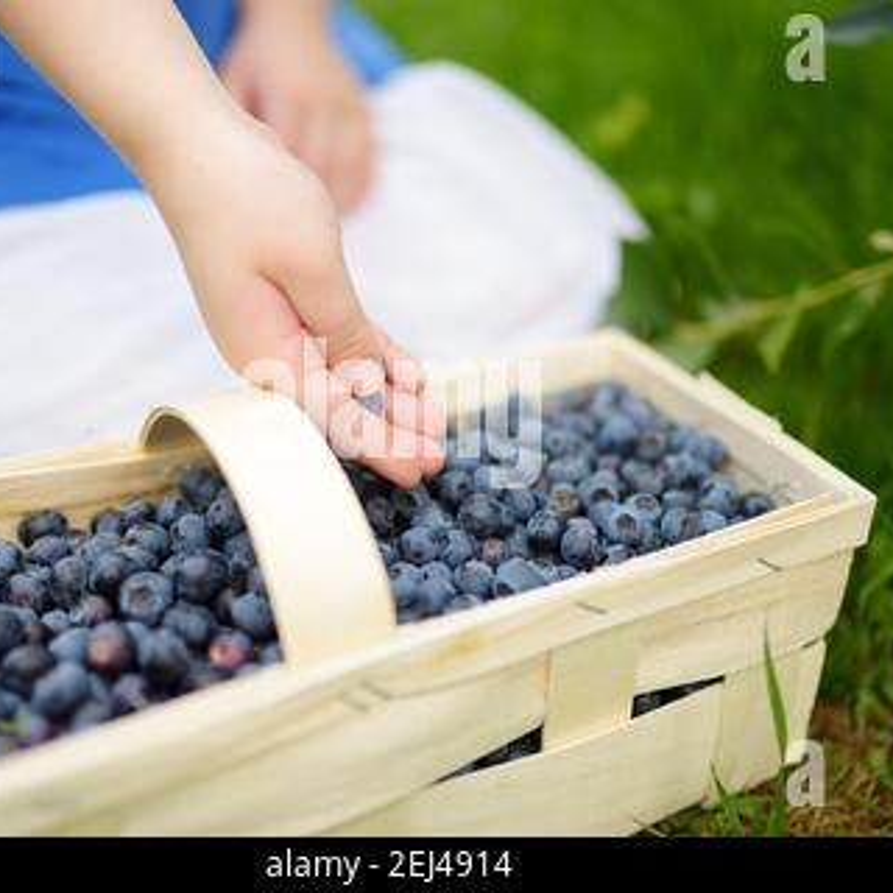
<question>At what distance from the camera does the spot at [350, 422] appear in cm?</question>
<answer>Approx. 75.5 cm.</answer>
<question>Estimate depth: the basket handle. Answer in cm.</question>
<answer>Approx. 69.2 cm.</answer>
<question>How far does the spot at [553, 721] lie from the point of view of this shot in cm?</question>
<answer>Approx. 74.0 cm.</answer>
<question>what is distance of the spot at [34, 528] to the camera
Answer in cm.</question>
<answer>Approx. 78.5 cm.</answer>
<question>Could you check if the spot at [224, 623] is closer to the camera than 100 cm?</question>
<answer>Yes.</answer>
